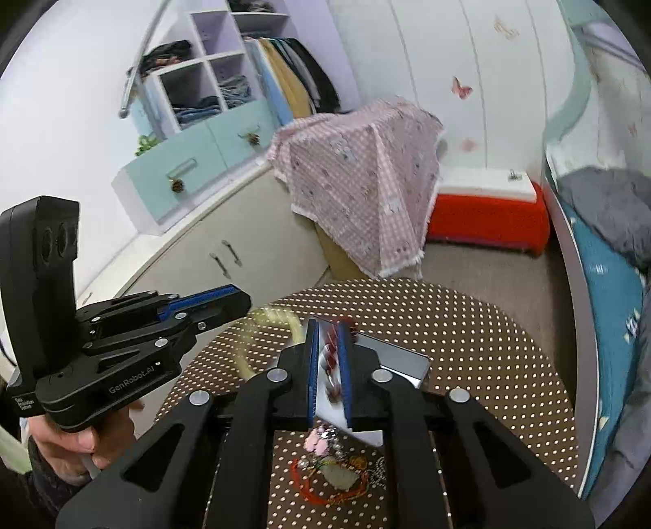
- From where this photo was taken, how far away is the point at column 356, row 360? (in cm) Roughly is fine.
- 9 centimetres.
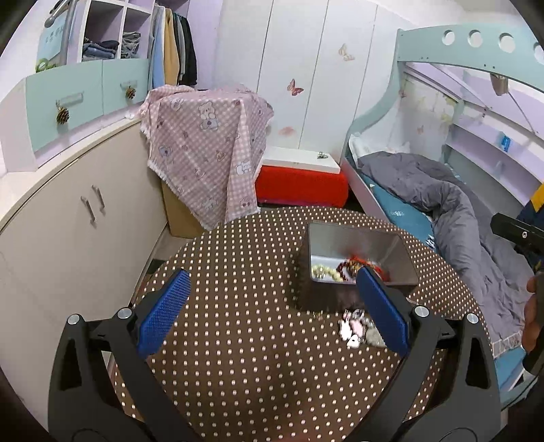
- From where this photo was taken, how far away is the point at column 213, row 309? (in cm) Roughly is fine.
- 22 centimetres.
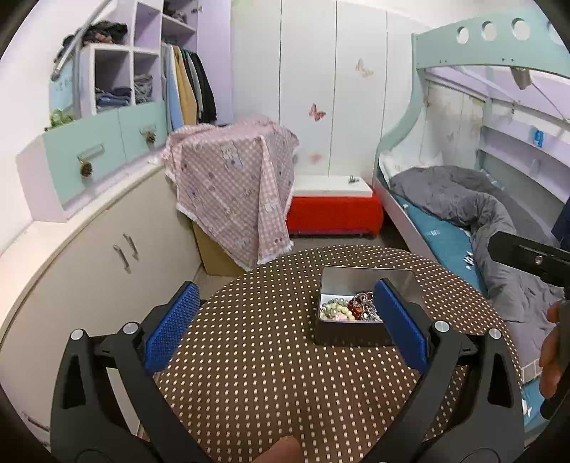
- From where this photo was taken, how far away is the point at column 185, row 373? (in cm) Roughly is fine.
- 21 centimetres.
